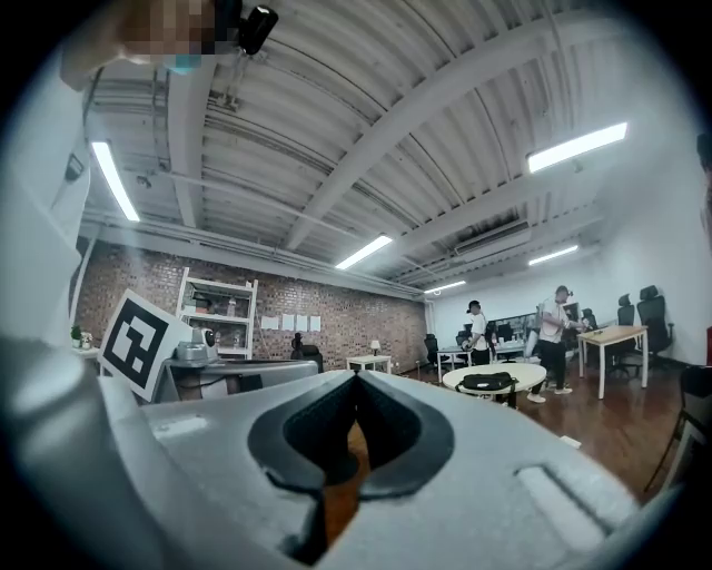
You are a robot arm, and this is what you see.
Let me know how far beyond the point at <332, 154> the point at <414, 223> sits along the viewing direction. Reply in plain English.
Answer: My estimate is 1.21 m.
